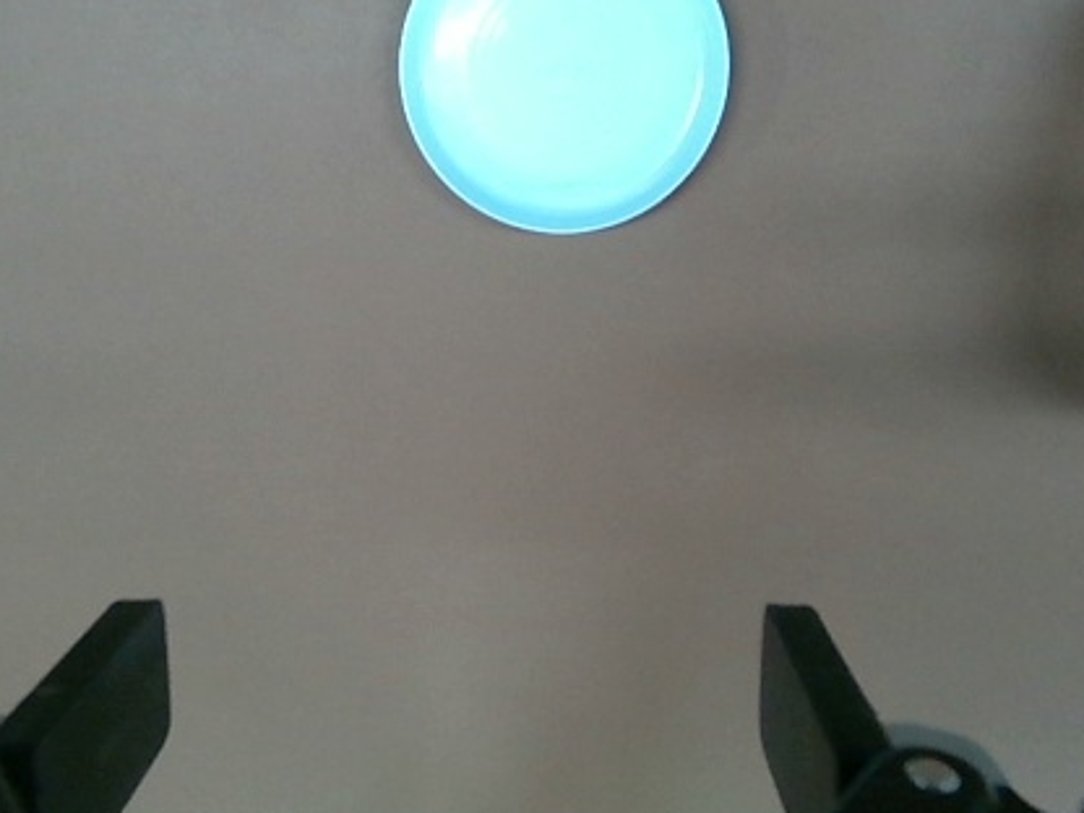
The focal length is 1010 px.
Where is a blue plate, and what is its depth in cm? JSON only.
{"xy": [561, 66], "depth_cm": 57.7}
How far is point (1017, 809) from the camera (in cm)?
10.7
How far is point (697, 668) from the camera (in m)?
0.649
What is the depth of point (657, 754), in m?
0.662
